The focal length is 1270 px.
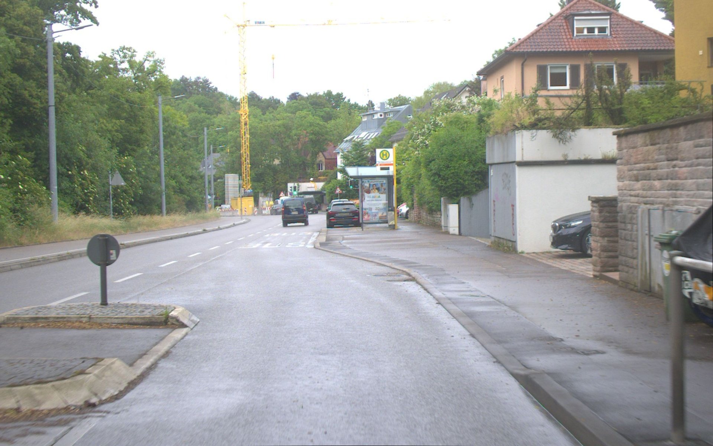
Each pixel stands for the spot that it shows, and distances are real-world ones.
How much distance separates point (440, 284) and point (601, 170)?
10.1 meters

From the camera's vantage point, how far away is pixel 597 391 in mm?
9282

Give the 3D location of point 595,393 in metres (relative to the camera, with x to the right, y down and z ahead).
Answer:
(1.75, 1.26, 9.19)

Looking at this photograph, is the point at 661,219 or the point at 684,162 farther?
the point at 661,219

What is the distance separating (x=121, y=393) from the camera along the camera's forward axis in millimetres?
9748

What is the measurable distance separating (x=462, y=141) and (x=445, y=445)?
128 feet

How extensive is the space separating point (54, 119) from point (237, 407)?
182 feet

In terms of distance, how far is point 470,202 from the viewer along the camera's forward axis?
152 feet

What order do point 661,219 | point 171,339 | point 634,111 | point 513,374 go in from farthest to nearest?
1. point 634,111
2. point 661,219
3. point 171,339
4. point 513,374

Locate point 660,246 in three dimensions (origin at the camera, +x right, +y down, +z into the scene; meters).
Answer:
(4.31, 0.39, 17.89)

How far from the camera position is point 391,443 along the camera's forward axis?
26.0ft

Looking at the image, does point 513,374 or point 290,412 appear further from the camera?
point 513,374

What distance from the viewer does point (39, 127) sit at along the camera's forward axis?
63879 millimetres

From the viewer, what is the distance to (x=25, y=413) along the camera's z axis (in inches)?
346

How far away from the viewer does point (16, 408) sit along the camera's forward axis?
8.92 meters

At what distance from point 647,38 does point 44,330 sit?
2197 inches

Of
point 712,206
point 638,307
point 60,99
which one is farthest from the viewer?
point 60,99

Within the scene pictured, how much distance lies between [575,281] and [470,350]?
29.6 feet

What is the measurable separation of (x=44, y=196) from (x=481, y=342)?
43171 mm

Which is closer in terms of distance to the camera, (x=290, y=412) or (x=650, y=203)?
(x=290, y=412)

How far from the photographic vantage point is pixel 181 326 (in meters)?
14.8

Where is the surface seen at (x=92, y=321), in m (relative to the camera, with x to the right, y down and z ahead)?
(-3.03, 1.19, 14.71)

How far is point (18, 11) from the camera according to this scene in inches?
2426
